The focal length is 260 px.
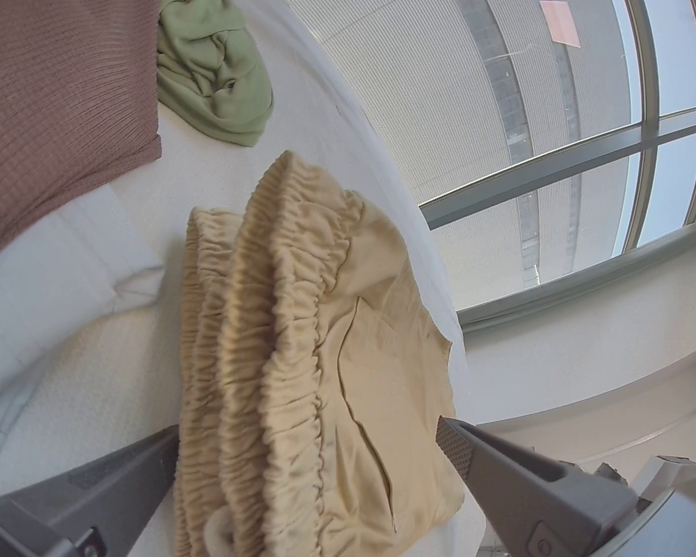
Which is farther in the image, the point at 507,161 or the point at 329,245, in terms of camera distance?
the point at 507,161

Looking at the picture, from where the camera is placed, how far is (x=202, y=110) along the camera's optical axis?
11.1 cm

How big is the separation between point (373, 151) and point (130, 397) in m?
0.653

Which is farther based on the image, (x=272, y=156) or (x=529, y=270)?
(x=529, y=270)

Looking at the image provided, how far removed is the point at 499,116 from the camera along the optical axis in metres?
1.055

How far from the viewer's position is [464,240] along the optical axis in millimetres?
1545

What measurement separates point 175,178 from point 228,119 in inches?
2.05

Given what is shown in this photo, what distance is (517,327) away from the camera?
5.967ft

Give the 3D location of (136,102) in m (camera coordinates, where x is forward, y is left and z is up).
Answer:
(0.072, 0.082, 0.074)

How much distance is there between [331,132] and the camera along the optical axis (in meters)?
0.332

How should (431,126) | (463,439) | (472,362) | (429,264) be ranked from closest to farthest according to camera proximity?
(463,439), (429,264), (431,126), (472,362)

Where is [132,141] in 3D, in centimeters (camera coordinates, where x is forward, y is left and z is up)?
(7.1, 7.9, 5.4)

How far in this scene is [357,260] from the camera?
3.85 inches

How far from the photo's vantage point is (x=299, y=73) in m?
0.310

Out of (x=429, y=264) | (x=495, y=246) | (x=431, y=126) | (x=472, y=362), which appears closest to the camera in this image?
(x=429, y=264)

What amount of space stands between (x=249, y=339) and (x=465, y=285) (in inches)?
78.55

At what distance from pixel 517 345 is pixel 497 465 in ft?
7.092

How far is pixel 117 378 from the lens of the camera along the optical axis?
2.23 inches

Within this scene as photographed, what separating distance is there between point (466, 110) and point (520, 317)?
150.5 cm

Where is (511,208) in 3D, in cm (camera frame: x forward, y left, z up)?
(135.3, -94.4, 40.5)

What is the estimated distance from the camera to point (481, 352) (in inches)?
73.92

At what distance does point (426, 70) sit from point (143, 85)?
1239 millimetres

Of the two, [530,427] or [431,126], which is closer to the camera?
[431,126]
